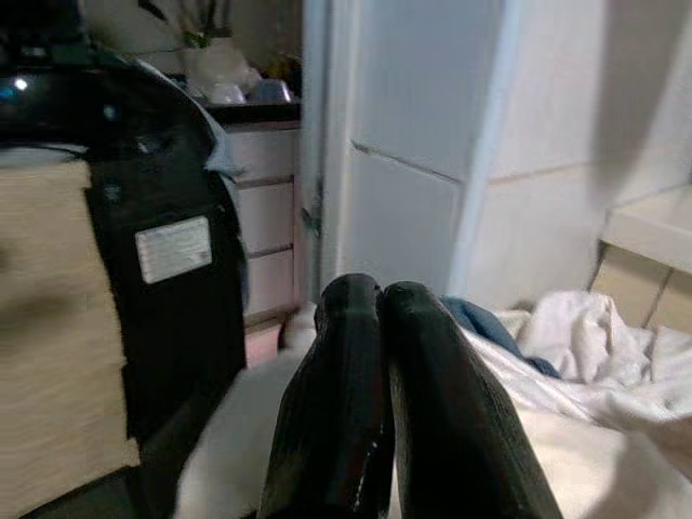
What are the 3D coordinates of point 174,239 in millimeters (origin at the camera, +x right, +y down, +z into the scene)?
(-156, -12, 400)

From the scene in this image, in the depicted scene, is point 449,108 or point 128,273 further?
point 128,273

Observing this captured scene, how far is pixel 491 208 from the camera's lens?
0.963 feet

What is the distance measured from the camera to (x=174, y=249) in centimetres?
40.2

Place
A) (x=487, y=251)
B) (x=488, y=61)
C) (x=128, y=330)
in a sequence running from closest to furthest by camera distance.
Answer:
1. (x=488, y=61)
2. (x=487, y=251)
3. (x=128, y=330)

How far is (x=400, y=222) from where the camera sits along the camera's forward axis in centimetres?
33.7

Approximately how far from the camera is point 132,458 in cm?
44.7

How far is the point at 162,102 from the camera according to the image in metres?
0.425

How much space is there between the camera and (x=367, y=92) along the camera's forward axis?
0.337m

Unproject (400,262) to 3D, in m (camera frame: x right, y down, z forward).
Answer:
(0.044, 0.008, 0.347)

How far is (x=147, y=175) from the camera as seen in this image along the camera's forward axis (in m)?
0.369

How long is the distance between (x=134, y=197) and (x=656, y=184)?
1.702ft

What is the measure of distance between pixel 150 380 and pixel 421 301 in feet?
1.380

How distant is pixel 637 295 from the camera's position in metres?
0.429

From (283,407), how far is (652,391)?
1.069 ft

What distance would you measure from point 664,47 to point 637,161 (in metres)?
0.102

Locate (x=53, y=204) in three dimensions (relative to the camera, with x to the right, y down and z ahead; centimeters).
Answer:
(-21.7, -3.5, 32.3)

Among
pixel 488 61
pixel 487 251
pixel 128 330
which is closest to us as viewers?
pixel 488 61

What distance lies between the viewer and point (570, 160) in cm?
33.3

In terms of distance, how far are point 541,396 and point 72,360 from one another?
0.363 meters

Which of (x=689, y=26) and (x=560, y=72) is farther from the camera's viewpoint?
(x=689, y=26)

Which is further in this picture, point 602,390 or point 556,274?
point 556,274

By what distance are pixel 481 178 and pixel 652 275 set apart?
0.852 ft
